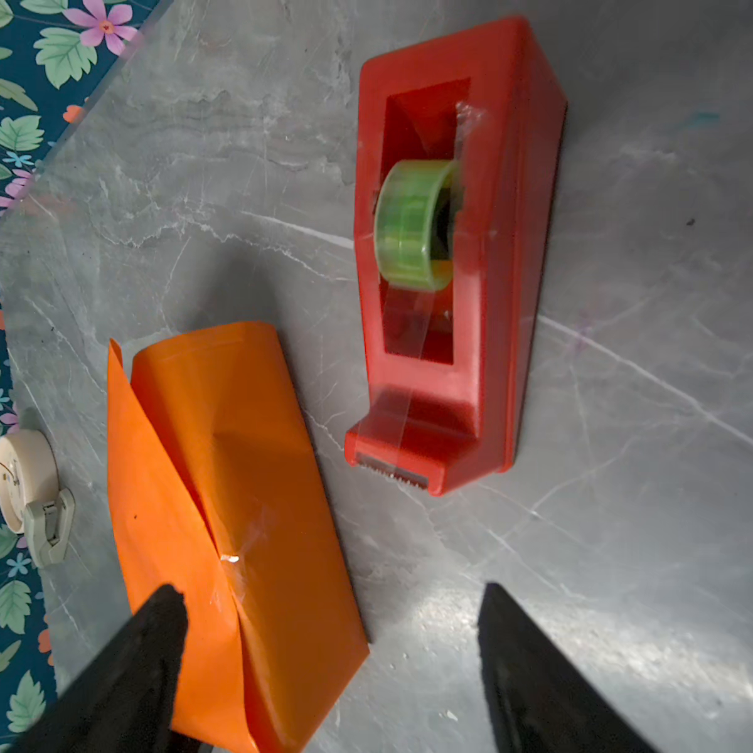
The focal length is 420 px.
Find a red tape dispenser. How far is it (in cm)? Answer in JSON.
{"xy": [462, 100], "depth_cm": 13.4}
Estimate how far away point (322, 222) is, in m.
0.257
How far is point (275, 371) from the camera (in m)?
0.261
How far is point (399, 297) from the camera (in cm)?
15.8
